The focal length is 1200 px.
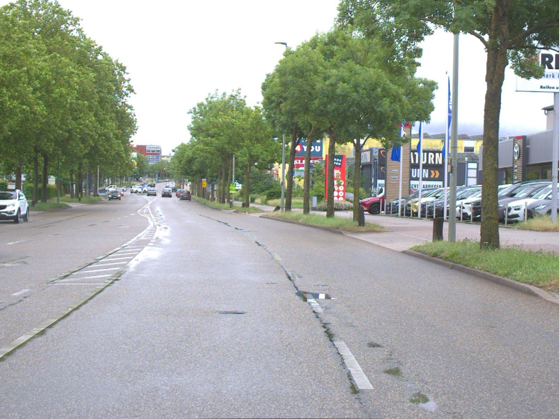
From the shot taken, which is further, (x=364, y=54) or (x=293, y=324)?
(x=364, y=54)

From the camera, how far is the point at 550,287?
1789cm

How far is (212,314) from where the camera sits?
15483 mm

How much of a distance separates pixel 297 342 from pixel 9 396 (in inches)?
159

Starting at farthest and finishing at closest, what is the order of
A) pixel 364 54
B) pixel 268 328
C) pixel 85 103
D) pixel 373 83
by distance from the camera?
pixel 85 103 → pixel 364 54 → pixel 373 83 → pixel 268 328

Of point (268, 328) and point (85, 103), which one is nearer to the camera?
point (268, 328)

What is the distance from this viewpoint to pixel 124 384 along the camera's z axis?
9.93 m

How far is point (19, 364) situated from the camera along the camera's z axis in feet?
36.2

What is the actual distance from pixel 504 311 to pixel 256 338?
442 cm

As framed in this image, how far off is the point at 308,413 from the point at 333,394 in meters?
0.95

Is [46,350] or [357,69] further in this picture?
[357,69]

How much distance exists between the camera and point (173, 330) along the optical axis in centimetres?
1362

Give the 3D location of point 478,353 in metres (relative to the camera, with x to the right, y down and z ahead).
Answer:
(1.93, 1.38, 11.62)

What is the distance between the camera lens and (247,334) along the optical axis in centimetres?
1327

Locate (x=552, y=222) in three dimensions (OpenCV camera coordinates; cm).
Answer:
(959, 46, 4211)

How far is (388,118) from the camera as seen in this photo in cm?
4140

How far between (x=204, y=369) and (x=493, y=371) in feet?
8.51

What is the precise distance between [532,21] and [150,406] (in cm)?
1781

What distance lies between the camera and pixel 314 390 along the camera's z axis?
953 cm

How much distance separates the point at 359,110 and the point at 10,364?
102 ft

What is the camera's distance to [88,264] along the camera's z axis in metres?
25.7

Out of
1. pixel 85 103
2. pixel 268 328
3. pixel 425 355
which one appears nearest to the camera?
pixel 425 355

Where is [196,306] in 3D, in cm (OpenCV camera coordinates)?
(-115, 133, 1655)
